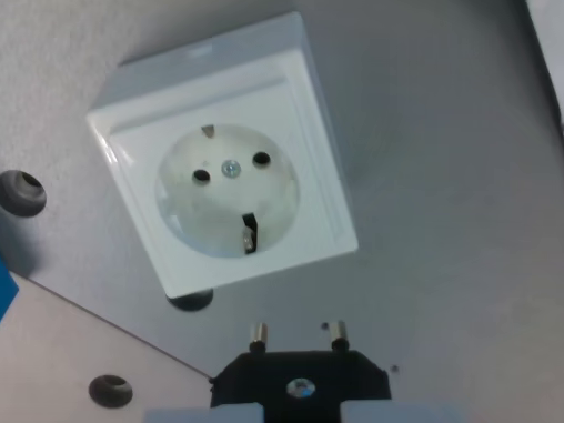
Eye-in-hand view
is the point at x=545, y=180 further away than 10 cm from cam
yes
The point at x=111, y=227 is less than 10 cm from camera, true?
no
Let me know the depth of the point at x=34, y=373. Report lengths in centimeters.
27.1 cm
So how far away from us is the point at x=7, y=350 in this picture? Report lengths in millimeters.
266 mm
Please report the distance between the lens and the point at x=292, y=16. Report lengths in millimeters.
207 mm
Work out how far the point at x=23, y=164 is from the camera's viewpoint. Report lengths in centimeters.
23.4 cm
